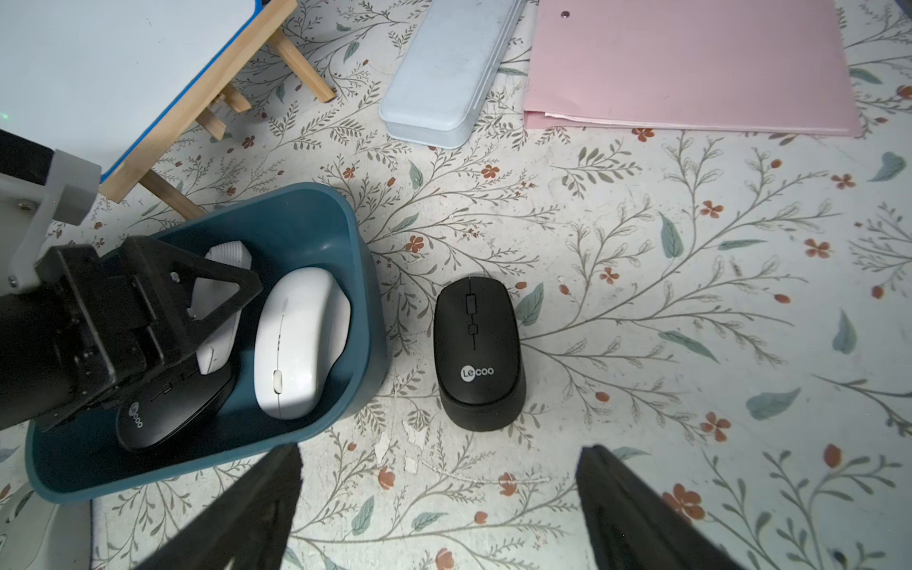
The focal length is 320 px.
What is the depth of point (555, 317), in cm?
23.4
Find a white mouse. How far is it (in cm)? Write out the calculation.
Position in the image: (296, 345)
Endpoints: (256, 332), (340, 354)
Apparent span = √((340 − 256)² + (354 − 332)²) = 87 px
Actual span ≈ 6.3 cm
Distance from the camera = focal length × actual span / apparent span = 320 × 6.3 / 87 = 23.2 cm
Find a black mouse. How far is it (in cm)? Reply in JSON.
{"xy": [167, 415], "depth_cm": 23.5}
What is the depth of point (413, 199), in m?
0.29
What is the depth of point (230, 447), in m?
0.24
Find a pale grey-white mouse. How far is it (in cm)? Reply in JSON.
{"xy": [220, 346], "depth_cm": 21.8}
